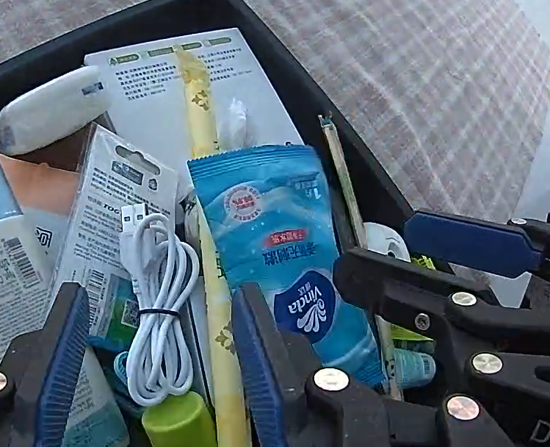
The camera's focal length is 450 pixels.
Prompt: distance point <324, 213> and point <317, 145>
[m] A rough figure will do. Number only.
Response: 0.10

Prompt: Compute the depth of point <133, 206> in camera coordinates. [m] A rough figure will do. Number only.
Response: 0.19

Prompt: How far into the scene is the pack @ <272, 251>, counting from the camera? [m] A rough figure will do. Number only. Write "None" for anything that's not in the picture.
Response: 0.18

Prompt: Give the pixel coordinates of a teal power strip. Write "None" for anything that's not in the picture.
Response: None

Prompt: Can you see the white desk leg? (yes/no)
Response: no

